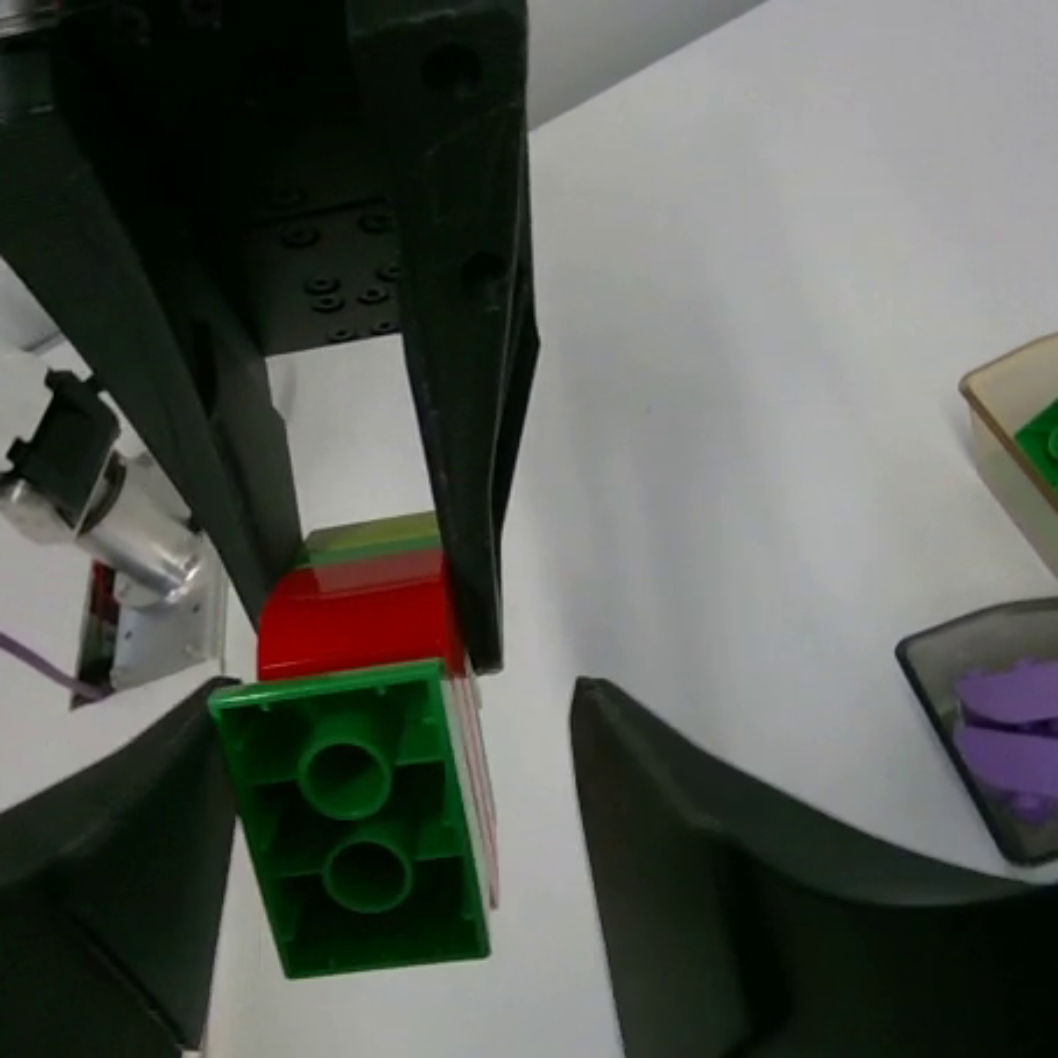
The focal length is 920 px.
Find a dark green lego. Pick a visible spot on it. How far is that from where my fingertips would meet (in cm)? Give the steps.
Where the fingertips would meet: pixel (407, 704), depth: about 14.9 cm
Dark green lego: pixel (339, 758), depth: about 13.3 cm
Forward = object depth - fingertip depth = 13.3 - 14.9 = -1.6 cm
Right of the fingertips: about -1.0 cm
Down from the fingertips: about 0.6 cm
Straight-line distance = sqrt(forward^2 + right^2 + down^2) = sqrt((-1.6)^2 + (-1.0)^2 + 0.6^2) = 2.0 cm
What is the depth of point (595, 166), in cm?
60.1
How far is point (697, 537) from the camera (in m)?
0.440
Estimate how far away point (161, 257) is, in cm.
14.6
